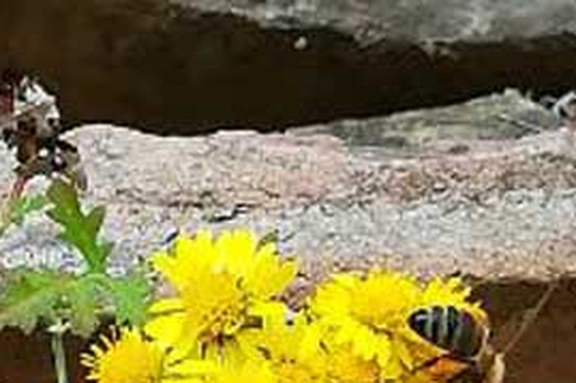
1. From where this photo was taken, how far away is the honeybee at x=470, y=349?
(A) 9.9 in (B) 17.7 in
(B)
